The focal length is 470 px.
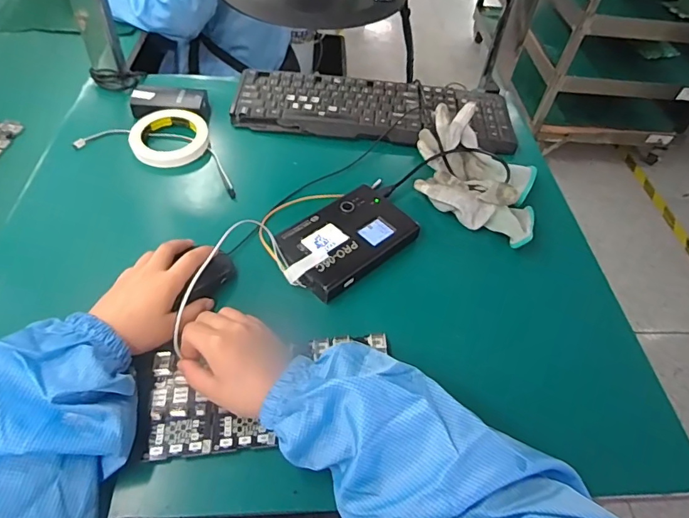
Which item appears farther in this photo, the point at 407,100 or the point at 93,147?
the point at 407,100

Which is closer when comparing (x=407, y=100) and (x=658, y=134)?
(x=407, y=100)

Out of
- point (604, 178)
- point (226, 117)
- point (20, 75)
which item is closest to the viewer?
point (226, 117)

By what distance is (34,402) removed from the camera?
354 millimetres

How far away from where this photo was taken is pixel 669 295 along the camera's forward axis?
1593 mm

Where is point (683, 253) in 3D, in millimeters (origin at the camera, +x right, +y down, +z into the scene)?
(1144, -19, 1580)

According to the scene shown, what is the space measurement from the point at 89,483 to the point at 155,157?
16.23 inches

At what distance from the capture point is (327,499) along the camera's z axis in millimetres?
384

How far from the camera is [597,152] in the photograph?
1.991m

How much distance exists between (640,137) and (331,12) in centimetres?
177.7

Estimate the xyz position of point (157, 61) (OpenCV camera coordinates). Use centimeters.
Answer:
(-46.0, -48.5, 113.3)

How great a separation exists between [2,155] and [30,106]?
0.164m

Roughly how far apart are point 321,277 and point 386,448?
0.668 ft

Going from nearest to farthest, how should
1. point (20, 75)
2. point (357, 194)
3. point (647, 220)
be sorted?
1. point (357, 194)
2. point (20, 75)
3. point (647, 220)

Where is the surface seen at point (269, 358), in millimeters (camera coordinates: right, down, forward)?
(-67, 87, 419)

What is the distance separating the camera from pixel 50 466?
0.355m

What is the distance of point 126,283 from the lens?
0.452 meters

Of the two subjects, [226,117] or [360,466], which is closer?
[360,466]

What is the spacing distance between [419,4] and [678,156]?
152.1 cm

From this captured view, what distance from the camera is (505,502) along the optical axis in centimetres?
33.7

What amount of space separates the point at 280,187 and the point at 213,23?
636 mm

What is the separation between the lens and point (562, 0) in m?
1.573

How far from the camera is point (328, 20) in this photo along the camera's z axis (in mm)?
577
